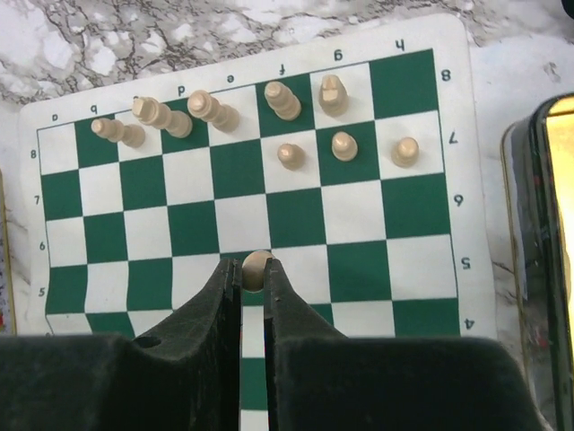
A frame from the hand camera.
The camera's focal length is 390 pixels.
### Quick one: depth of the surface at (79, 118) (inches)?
11.5 inches

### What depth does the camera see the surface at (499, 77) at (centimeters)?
22.9 centimeters

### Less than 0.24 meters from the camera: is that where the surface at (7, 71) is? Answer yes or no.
no

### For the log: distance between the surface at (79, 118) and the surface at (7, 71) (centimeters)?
8.6 centimeters

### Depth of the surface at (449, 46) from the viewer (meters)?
0.234 meters

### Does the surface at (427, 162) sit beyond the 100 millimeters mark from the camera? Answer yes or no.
yes

